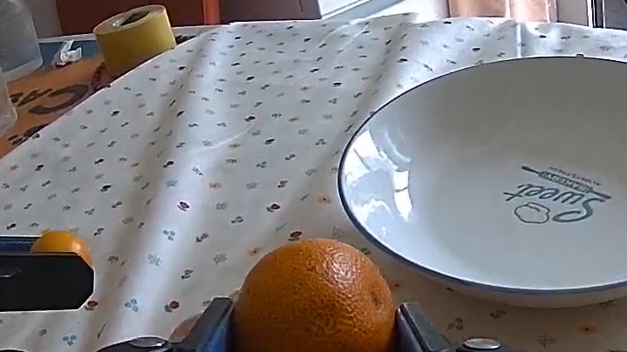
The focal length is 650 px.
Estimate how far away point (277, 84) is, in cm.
52.9
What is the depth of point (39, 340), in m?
0.308
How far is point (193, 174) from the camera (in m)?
0.411
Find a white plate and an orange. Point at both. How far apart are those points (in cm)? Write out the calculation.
White plate: pixel (526, 182), depth ≈ 33.3 cm
Orange: pixel (312, 315), depth ≈ 12.0 cm
Gap across the image ≈ 11.2 cm
Depth gap = 33.3 − 12.0 = 21.3 cm
Total distance = √(gap across the image² + depth gap²) = √(11.2² + 21.3²) = 24.1 cm
